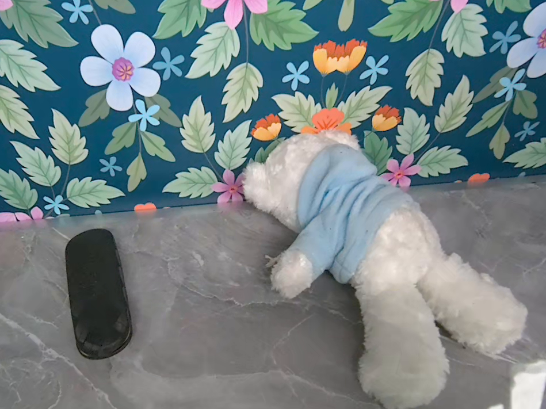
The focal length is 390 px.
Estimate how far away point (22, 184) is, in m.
0.513
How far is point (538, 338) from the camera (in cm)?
40.4
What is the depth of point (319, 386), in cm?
37.6
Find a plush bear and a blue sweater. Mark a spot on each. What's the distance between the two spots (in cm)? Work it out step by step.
Plush bear: at (367, 236), depth ≈ 37.4 cm
Blue sweater: at (347, 201), depth ≈ 39.1 cm
Offset in the image plane ≈ 3.7 cm
Depth offset = 39.1 - 37.4 = 1.7 cm
Straight-line distance = sqrt(offset in the image plane^2 + depth offset^2) = sqrt(3.7^2 + 1.7^2) = 4.1 cm
